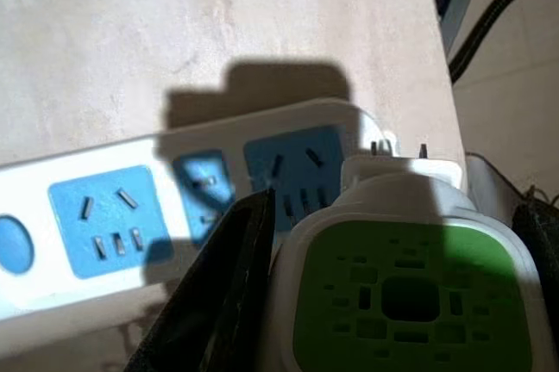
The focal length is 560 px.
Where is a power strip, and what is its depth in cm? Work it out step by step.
Position in the image: (29, 237)
Opposite edges: (131, 141), (160, 281)
Apparent size = sqrt((160 - 131)^2 + (281 - 141)^2) = 143 px
Actual size: about 5.1 cm
Depth = focal length * actual size / apparent size = 560 * 5.1 / 143 = 20.0 cm
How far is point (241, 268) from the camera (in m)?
0.097
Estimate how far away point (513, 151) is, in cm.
110.0
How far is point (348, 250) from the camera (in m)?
0.095
